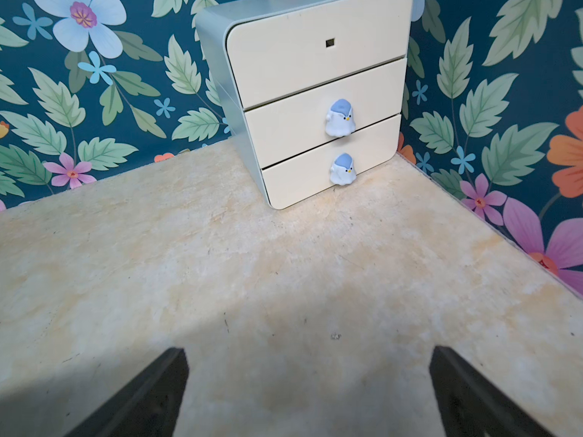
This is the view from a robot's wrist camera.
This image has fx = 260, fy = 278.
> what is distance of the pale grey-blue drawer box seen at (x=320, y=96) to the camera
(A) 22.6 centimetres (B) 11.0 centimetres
A
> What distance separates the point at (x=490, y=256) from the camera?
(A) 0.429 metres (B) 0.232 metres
B
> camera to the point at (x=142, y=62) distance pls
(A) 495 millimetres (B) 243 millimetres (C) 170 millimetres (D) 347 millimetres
D
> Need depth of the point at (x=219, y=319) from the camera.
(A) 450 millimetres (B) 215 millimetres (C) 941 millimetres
B
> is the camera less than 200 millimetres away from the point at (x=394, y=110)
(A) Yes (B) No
B
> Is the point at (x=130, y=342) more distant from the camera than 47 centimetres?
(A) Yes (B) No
B
